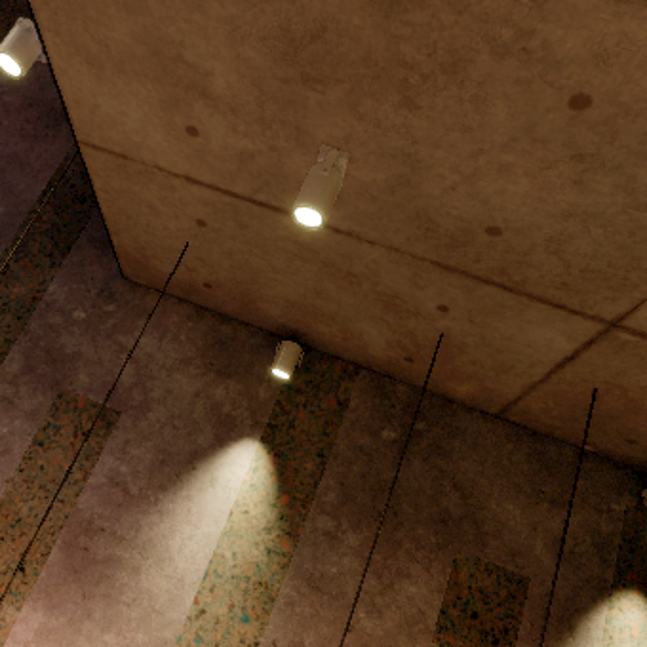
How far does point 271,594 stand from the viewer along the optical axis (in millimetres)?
3825

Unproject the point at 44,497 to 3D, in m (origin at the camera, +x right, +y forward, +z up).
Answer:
(-1.92, 3.89, -1.20)

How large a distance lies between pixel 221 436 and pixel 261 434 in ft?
0.94

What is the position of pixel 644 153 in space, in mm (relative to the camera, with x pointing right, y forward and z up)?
(1102, 2377, 582)

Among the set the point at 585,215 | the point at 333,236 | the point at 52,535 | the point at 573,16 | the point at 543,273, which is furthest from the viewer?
the point at 52,535

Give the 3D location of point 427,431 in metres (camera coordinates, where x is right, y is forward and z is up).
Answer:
(0.72, 4.47, -0.79)

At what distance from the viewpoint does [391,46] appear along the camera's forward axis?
2.31 meters

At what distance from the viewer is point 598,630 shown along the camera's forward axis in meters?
4.02

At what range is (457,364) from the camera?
4.11 m

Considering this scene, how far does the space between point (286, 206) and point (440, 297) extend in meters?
1.00

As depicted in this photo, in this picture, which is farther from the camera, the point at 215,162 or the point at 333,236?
the point at 333,236

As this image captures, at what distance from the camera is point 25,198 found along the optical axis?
492 centimetres

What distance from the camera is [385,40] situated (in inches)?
90.4

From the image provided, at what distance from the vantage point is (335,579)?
3.93 metres

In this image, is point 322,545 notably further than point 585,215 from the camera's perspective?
Yes

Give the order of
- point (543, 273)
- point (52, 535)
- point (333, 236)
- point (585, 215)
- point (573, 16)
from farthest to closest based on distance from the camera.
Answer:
point (52, 535), point (333, 236), point (543, 273), point (585, 215), point (573, 16)

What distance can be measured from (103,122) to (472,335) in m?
2.39

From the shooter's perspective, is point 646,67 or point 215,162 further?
point 215,162

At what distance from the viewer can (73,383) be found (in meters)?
4.27

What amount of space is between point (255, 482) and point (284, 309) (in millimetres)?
1221

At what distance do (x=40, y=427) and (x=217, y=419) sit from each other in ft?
4.18

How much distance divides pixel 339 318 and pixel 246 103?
1.71m

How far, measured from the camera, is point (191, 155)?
316cm
